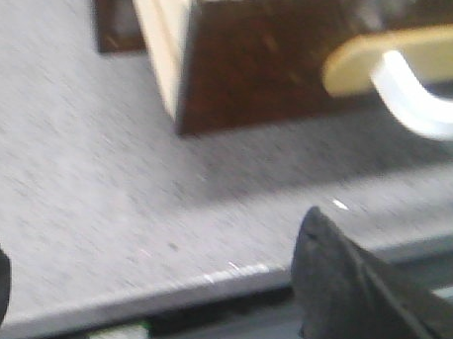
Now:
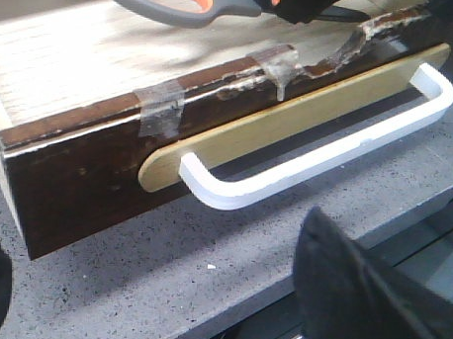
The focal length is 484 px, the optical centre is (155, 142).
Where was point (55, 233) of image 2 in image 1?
[214, 114]
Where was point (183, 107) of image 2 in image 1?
out of view
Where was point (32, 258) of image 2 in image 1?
[180, 134]
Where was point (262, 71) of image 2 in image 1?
out of view
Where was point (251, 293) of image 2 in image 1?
[382, 243]
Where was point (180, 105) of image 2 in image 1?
out of view
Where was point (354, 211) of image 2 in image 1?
out of view
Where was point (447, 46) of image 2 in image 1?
out of view
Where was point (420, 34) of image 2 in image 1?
out of view
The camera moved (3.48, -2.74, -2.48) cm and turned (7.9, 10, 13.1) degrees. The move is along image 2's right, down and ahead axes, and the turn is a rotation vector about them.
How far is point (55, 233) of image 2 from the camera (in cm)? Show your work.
Match in image 1: (214, 114)
Lens distortion: small
With the camera's turn undone = (214, 114) rotated by (-7.9, -10, -13.1) degrees = (130, 177)
Disparity in x = 130 - 55 = 75 px
Pixels from centre = 130 - 155 = -25 px
Depth = (focal length * move right - pixels from centre * move ahead) / disparity = (484 * 3.48 - (-25) * (-2.48)) / 75 = (1684.32 - 62) / 75 = 1622.32 / 75 = 21.6 cm
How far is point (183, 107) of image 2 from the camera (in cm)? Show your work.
Match in image 1: out of view, so can't triangulate
Depth by eye ≈ 20.1 cm
